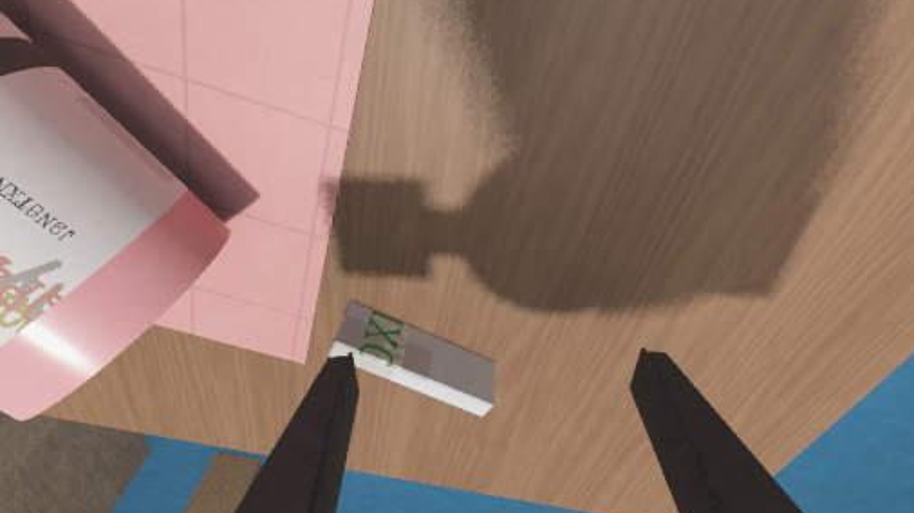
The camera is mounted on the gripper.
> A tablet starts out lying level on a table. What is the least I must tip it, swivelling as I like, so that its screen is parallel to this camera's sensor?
38 degrees
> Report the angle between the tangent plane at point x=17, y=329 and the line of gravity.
59 degrees
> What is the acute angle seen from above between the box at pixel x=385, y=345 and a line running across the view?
28 degrees
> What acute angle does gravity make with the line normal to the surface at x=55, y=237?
61 degrees
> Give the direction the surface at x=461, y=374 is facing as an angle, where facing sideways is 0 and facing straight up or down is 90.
0 degrees
